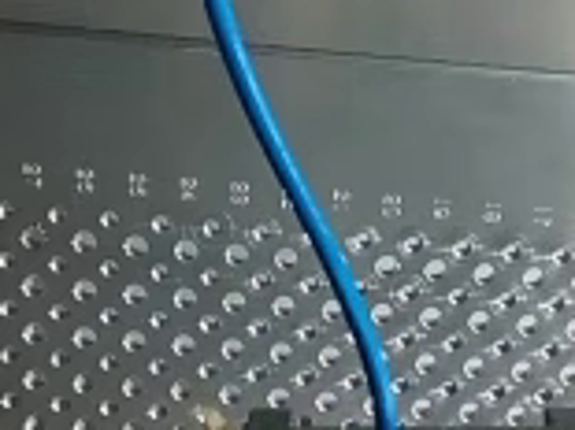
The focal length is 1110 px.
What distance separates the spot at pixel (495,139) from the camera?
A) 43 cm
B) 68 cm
A
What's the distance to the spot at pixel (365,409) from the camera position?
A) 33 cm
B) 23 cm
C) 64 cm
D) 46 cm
D
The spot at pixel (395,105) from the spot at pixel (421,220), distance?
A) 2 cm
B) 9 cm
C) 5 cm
C
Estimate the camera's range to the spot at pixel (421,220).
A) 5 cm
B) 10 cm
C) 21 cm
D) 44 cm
D
